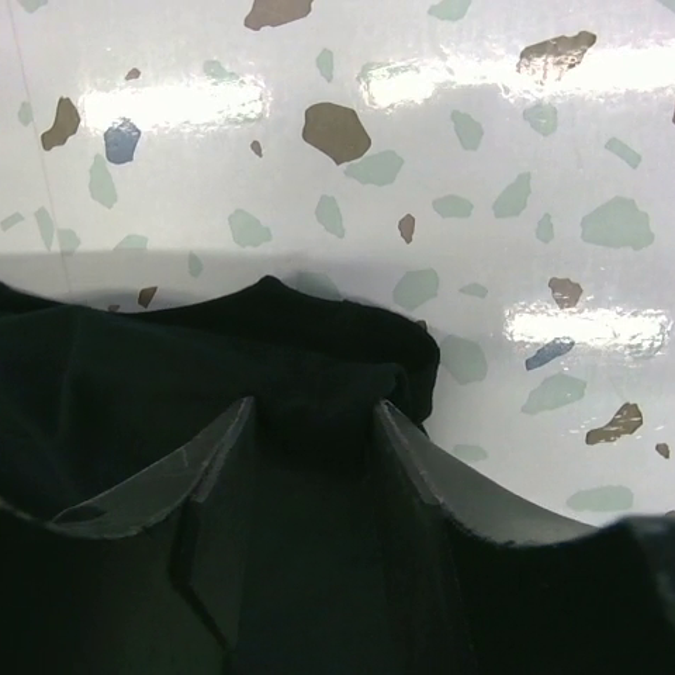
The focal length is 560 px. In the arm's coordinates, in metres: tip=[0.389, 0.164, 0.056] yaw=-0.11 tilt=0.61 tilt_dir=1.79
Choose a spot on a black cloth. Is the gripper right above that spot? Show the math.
Black cloth: at (34, 401)
Going straight down, the gripper lands at: (316, 404)
Offset right in the picture ~ -0.094 m
Offset up in the picture ~ -0.008 m
Picture right, in the arm's axes = (cos(yaw), sin(yaw)) = (cos(-0.11), sin(-0.11)) = (0.994, -0.110)
Picture up, in the arm's axes = (-sin(yaw), cos(yaw)) = (0.110, 0.994)
Move = offset right * picture right + offset up * picture up = -0.094 * (0.994, -0.110) + (-0.008) * (0.110, 0.994) = (-0.094, 0.002) m
New position = tip + move = (0.389, 0.164) + (-0.094, 0.002) = (0.295, 0.166) m
Length of the move = sqrt((-0.094)**2 + 0.002**2) = 0.094 m
Lined up (within 0.02 m)? 0.094 >= 0.02, so no
